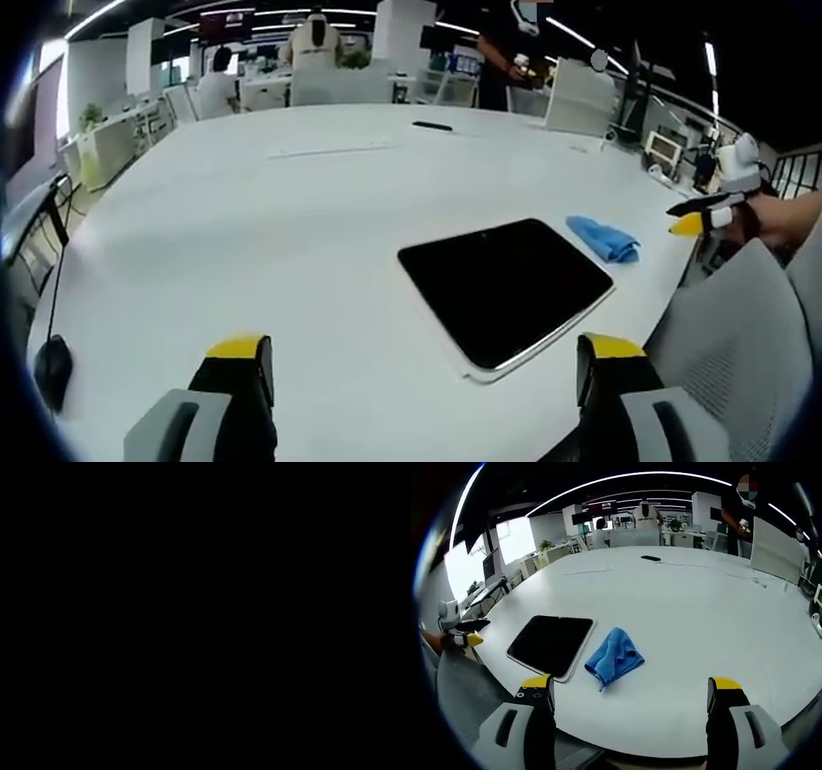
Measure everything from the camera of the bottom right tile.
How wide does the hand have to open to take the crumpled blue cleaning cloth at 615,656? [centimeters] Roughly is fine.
9 centimeters
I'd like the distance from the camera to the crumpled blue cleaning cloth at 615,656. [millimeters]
204 millimeters
